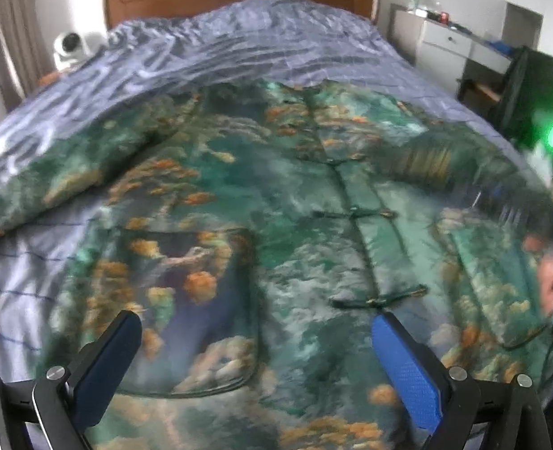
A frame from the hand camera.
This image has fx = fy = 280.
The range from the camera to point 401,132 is 408 mm.
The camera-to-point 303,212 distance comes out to 288 mm.
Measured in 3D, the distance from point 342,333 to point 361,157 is 243 mm.
